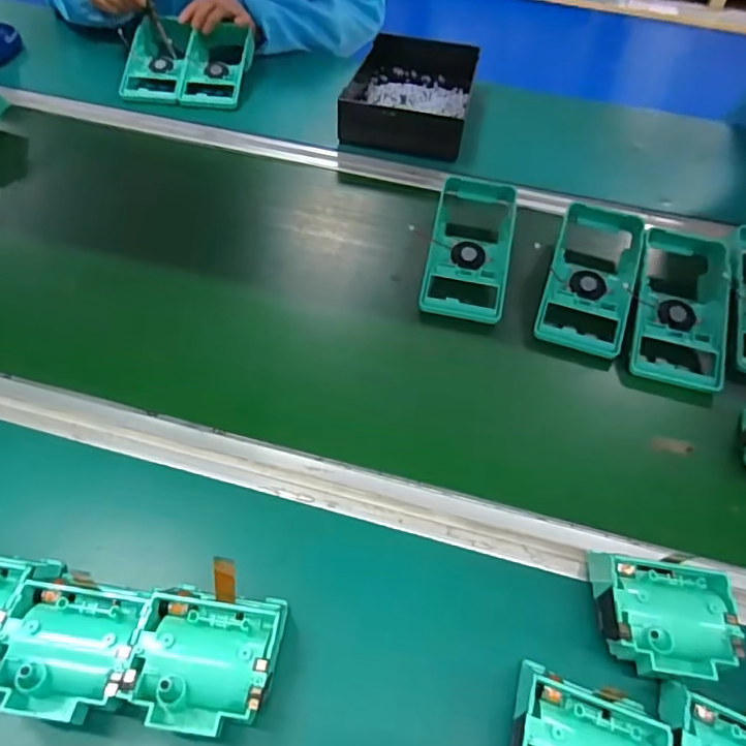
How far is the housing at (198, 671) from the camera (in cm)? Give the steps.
Edges: (210, 594), (186, 735)
True size ~ 8.1 cm
Size in pixels = sqrt((210 - 186)**2 + (735 - 594)**2) = 143 px
Focal length ~ 580 px
Distance = focal length * true size / size in pixels = 580 * 8.1 / 143 = 32.9 cm
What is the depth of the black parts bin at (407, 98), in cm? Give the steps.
Edges: (339, 94), (466, 116)
True size ~ 18.2 cm
Size in pixels = sqrt((466 - 339)**2 + (116 - 94)**2) = 129 px
Distance = focal length * true size / size in pixels = 580 * 18.2 / 129 = 81.8 cm
